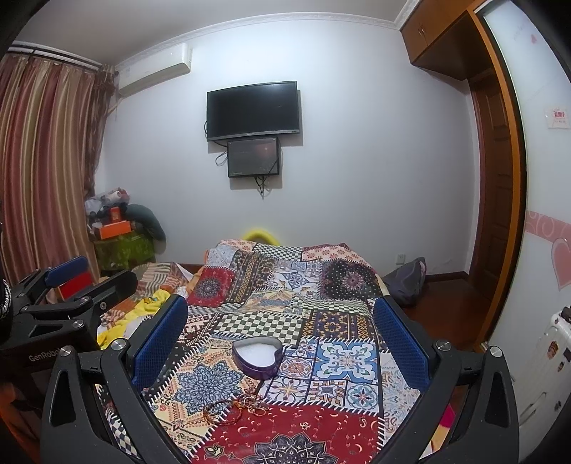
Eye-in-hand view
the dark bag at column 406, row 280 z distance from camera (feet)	5
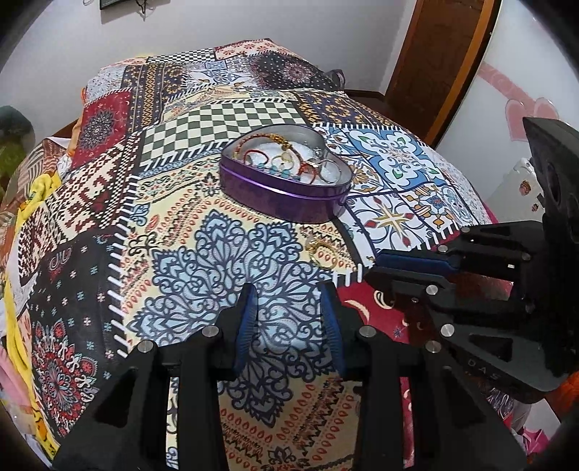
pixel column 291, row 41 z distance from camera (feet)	4
